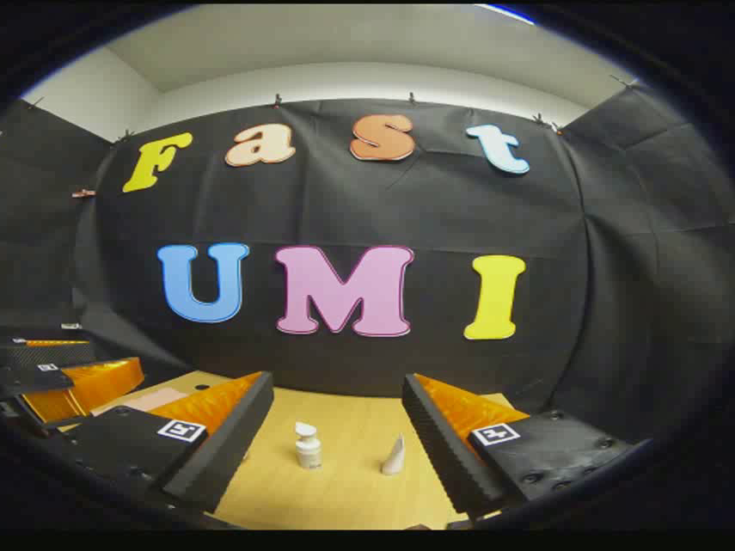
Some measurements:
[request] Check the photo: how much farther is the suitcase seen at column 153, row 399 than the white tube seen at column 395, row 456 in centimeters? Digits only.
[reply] 15.5
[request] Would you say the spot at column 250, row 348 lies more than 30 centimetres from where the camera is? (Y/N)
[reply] Y
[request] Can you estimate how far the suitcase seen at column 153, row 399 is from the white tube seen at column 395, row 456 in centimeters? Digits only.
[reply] 77.9
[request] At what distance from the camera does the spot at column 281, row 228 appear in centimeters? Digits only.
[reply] 68.0
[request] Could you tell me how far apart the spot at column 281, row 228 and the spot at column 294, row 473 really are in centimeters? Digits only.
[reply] 70.5
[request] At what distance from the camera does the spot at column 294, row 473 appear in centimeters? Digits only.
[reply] 37.0
